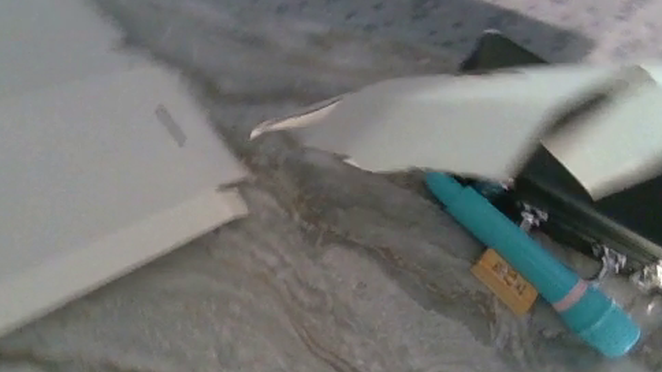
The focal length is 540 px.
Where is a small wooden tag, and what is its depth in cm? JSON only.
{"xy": [493, 271], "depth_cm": 48.5}
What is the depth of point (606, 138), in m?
0.151
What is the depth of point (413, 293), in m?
0.460
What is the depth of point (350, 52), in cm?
60.6
